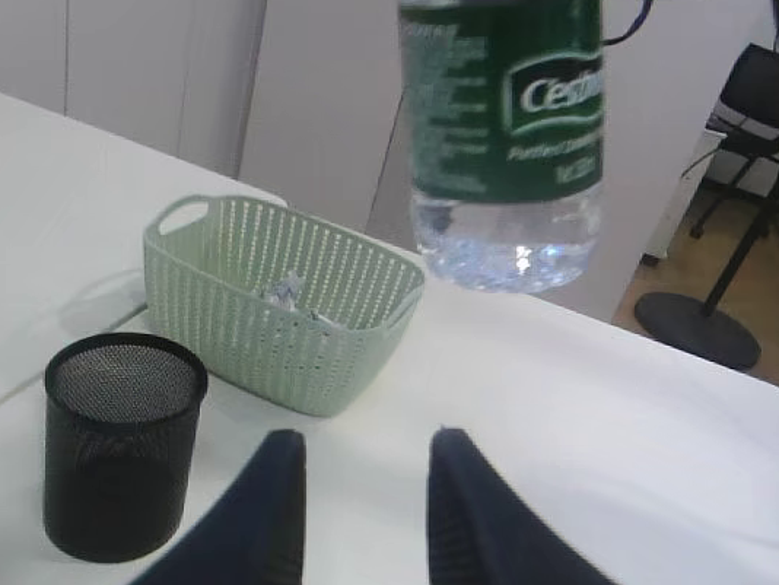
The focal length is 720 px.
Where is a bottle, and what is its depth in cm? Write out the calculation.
Position in the image: (504, 129)
Opposite edges: (409, 130), (603, 130)
Size in the image = 603 - 409 = 194 px
Physical size ≈ 5.7 cm
Distance = focal length · physical size / size in the image = 720 · 5.7 / 194 = 21.2 cm
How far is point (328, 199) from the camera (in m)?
2.12
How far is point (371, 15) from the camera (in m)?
1.86
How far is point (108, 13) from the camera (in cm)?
130.4
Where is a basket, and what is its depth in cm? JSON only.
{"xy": [283, 318], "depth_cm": 51.8}
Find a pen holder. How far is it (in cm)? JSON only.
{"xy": [123, 439], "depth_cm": 37.4}
